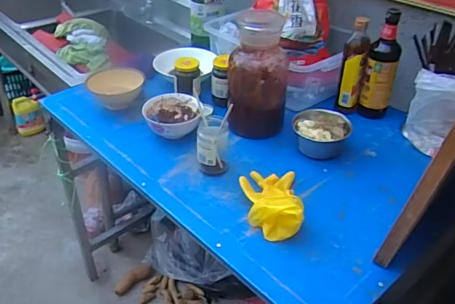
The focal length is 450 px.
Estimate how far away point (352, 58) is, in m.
1.109
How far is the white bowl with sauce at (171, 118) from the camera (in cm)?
113.4
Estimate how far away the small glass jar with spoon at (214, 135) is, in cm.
99.0
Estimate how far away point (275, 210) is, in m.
0.858
